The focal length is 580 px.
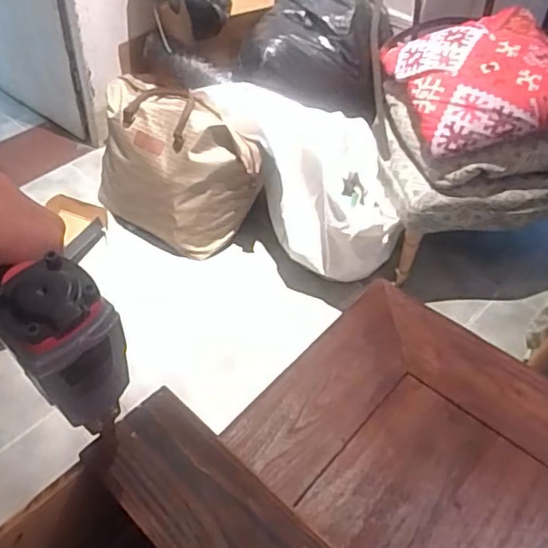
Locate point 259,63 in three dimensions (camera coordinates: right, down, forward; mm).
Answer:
(-47, -627, 1708)

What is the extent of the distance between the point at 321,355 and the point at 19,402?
3.662ft

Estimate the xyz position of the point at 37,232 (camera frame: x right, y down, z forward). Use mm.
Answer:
(-149, -26, 351)

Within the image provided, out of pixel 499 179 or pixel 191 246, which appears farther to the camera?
pixel 191 246

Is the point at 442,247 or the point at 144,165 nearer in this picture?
the point at 144,165

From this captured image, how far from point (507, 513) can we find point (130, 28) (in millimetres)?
1872

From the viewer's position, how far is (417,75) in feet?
5.12

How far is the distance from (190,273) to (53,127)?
0.95 m

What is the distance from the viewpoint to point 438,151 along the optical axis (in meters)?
1.51

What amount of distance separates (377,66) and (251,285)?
0.76 m

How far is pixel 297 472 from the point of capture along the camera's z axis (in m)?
0.61

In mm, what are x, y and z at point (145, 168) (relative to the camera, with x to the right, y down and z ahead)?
(-401, -328, 1766)

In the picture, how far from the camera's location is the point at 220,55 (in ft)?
5.93

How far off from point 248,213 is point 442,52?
71.1 cm

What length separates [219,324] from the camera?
1.92 meters

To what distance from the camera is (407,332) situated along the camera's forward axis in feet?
2.45

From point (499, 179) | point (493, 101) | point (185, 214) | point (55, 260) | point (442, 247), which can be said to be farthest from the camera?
point (442, 247)

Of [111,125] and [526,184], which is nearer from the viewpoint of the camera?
[526,184]

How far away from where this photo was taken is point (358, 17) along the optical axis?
176.0 centimetres

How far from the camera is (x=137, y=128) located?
1755 millimetres

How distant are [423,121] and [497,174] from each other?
0.781ft

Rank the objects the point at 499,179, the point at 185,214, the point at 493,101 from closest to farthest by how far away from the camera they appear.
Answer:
the point at 493,101 → the point at 499,179 → the point at 185,214

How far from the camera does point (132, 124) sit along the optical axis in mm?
1760
